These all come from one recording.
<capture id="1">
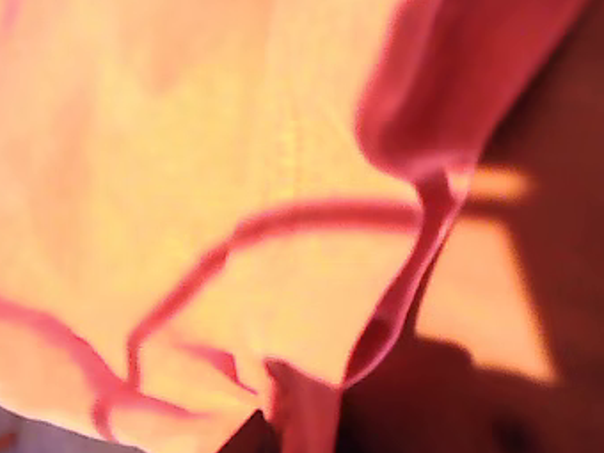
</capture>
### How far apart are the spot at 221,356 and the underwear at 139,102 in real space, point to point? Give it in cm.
4.9 centimetres

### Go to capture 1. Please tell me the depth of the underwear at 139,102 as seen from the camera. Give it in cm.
14.8 centimetres

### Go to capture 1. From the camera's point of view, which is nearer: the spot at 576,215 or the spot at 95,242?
the spot at 576,215

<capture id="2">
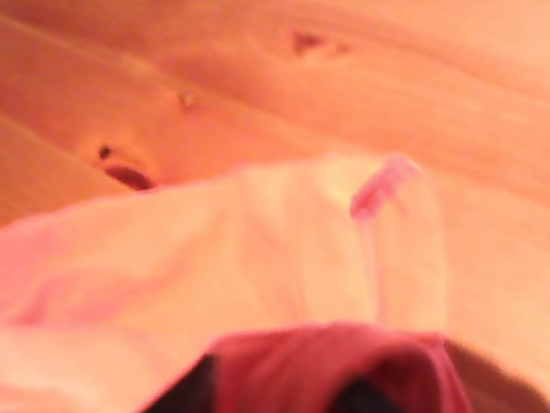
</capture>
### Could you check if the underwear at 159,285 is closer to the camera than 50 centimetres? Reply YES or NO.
YES

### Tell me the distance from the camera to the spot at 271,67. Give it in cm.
25.8 centimetres

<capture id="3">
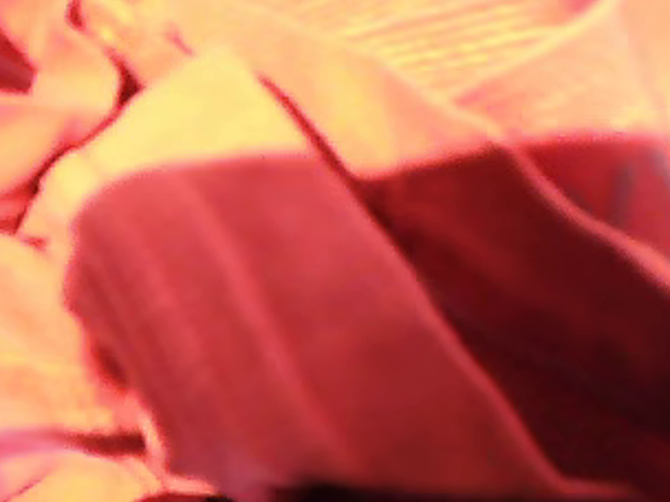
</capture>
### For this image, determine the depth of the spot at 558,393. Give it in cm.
11.6 centimetres

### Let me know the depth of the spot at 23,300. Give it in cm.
13.3 centimetres

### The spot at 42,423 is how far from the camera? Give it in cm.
12.8 centimetres

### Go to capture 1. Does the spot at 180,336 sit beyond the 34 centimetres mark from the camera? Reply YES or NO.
NO

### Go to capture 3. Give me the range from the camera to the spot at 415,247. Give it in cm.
12.1 centimetres

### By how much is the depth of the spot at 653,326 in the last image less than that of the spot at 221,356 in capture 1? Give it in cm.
3.1 centimetres

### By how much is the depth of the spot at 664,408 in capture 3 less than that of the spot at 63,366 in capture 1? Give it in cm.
5.9 centimetres

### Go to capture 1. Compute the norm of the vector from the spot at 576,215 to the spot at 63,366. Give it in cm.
11.1 centimetres

